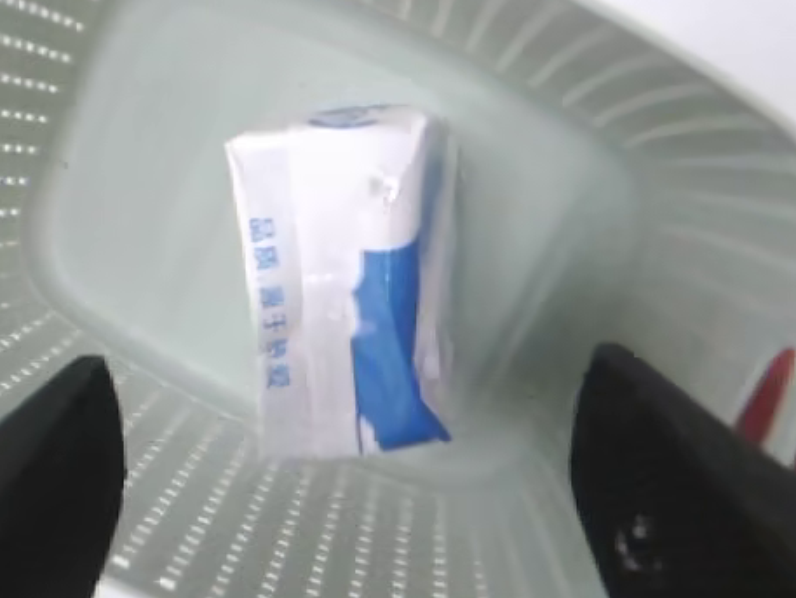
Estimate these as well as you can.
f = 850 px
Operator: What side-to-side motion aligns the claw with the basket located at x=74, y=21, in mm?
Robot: left 79 mm
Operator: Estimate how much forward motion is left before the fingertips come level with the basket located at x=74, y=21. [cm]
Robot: roughly 16.3 cm
